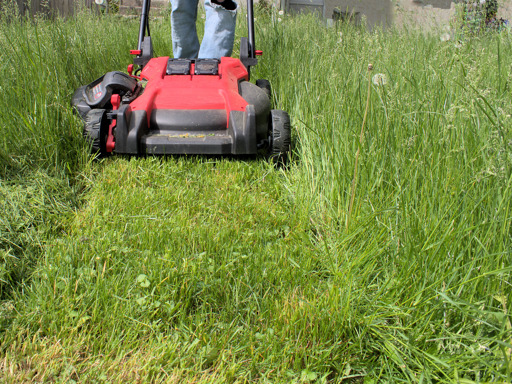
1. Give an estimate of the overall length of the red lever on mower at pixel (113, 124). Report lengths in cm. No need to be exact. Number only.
17
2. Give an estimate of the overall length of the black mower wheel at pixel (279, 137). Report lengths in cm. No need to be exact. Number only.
16
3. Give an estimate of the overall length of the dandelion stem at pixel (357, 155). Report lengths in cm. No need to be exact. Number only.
32
